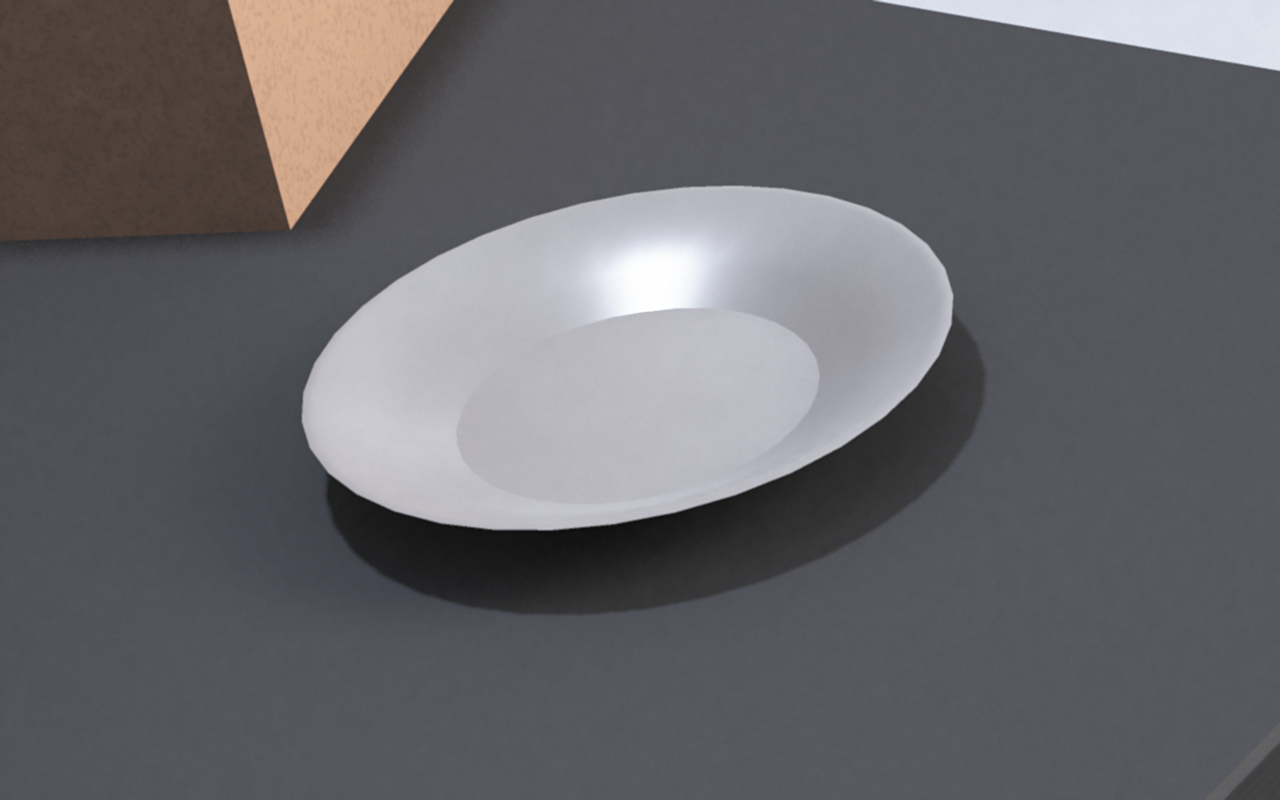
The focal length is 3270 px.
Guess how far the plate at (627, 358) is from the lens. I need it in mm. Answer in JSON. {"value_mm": 867}
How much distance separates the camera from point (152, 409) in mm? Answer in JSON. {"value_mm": 901}
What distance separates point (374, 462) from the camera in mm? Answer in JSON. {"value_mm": 822}
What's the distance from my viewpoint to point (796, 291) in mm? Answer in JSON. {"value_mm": 872}
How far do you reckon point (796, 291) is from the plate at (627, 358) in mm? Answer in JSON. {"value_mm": 49}
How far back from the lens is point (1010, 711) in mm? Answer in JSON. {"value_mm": 711}
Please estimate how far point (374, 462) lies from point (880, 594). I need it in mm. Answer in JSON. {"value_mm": 141}
